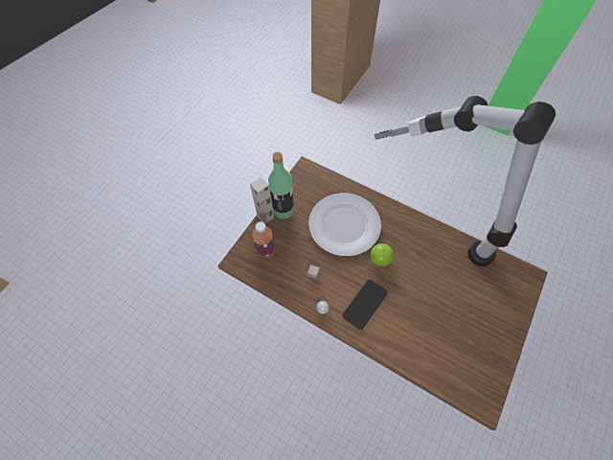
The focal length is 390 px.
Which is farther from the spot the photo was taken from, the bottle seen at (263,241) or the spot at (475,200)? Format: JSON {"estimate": "spot at (475,200)"}
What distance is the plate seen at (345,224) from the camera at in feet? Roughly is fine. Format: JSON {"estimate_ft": 4}
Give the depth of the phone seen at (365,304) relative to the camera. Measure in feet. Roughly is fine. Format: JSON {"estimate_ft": 4}
